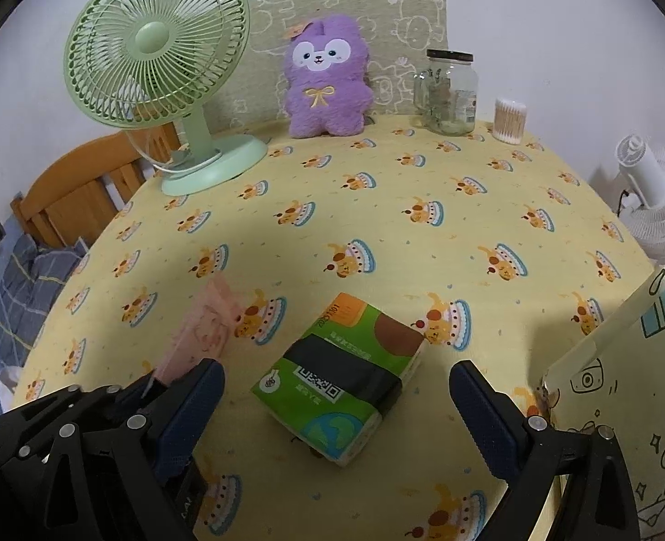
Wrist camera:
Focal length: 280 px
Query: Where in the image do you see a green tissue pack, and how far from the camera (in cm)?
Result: (x=339, y=381), 12 centimeters
